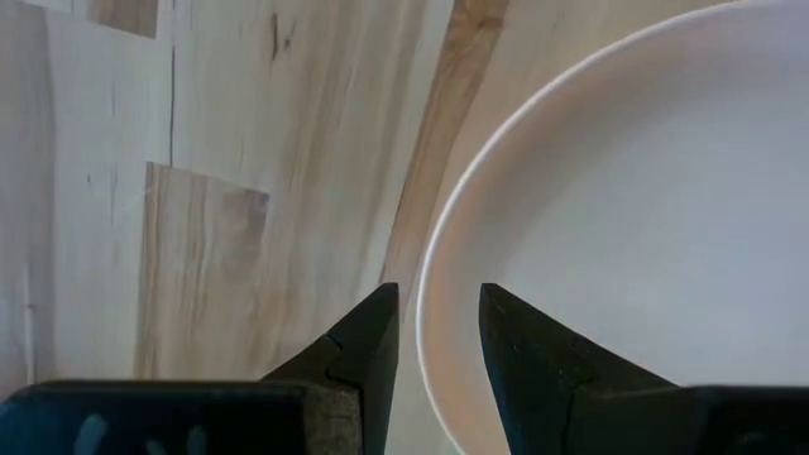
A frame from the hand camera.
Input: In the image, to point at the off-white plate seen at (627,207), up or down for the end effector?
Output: Up.
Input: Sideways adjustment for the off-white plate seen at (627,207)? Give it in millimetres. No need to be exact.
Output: Right 68 millimeters.
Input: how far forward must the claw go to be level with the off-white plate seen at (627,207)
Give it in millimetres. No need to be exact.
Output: 42 millimeters.
